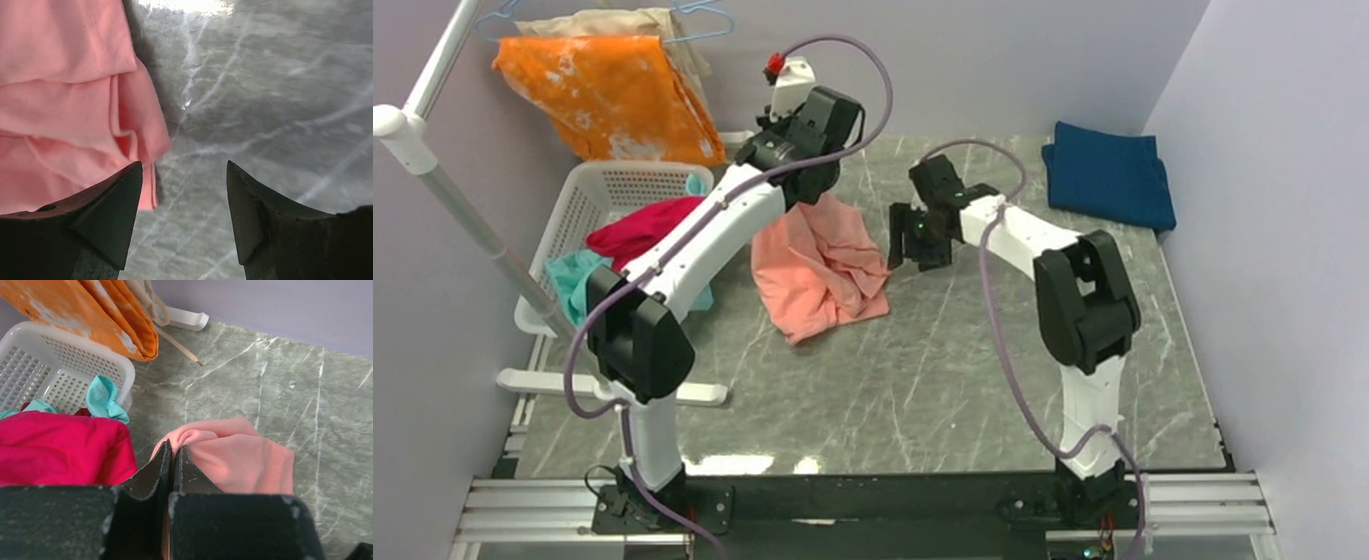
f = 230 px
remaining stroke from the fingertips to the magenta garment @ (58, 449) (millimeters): 59
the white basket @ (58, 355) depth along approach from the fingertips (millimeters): 297
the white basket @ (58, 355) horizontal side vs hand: left
